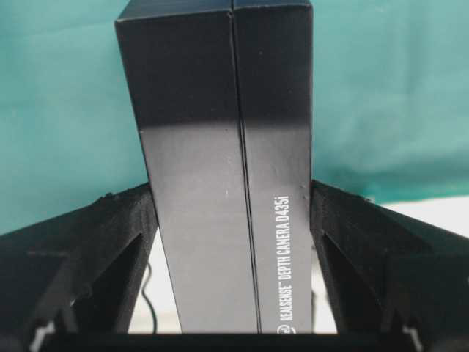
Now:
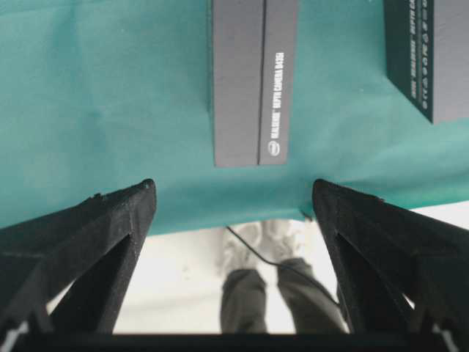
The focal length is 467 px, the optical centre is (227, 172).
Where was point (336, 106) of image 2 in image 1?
[356, 104]
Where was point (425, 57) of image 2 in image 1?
moved
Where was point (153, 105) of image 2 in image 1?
hidden
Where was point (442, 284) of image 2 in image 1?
on the gripper
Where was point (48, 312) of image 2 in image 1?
on the gripper
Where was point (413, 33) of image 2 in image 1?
moved
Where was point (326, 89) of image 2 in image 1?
[346, 88]
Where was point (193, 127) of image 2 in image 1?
hidden
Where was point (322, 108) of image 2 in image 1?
[342, 105]
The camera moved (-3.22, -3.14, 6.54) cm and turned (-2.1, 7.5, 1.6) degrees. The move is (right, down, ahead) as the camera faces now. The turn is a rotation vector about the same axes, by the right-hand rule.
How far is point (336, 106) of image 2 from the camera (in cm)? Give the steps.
Same point in image 1: (356, 104)
Lens distortion: small
With the camera's turn undone = (356, 104) rotated by (2.1, -7.5, -1.6) degrees = (291, 86)
Disparity in x = 291 − 336 = -45 px
Pixels from centre = 291 − 227 = 64 px
Depth = (focal length × move right − pixels from centre × move ahead) / disparity = (467 × (-3.22) − 64 × 6.54) / (-45) = (-1503.74 − 418.56) / (-45) = -1922.3 / (-45) = 42.7 cm
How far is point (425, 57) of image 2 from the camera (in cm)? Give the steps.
Same point in image 1: it moved, so can't triangulate
Estimated depth ≈ 32.1 cm
